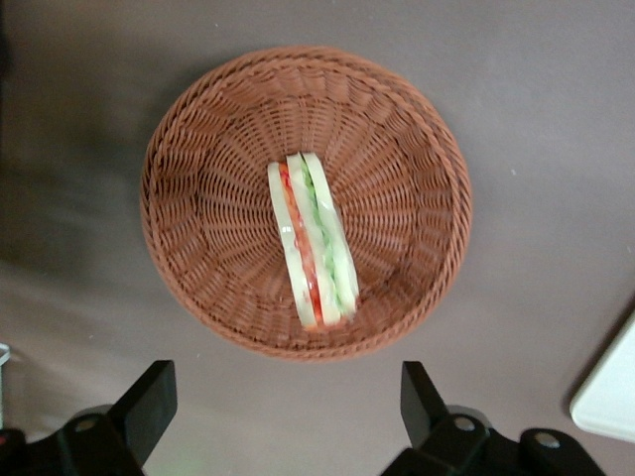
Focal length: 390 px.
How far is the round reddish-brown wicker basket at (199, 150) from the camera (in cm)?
33.9
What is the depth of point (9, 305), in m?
0.461
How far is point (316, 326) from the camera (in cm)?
29.6
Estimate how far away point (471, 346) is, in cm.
44.5
